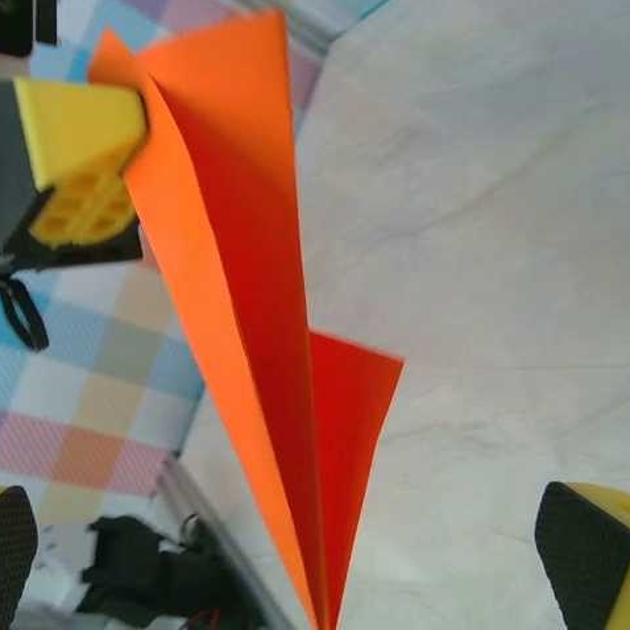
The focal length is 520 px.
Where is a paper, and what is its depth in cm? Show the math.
Location: (211, 178)
Endpoints: (182, 37), (354, 532)
Apparent span = √((354 - 182)² + (532 - 37)²) = 524 px
Real span ≈ 15.6 cm
Distance from the camera = focal length · real span / apparent span = 520 · 15.6 / 524 = 15.5 cm
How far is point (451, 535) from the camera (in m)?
0.327
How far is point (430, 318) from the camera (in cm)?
41.2
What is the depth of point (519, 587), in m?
0.278
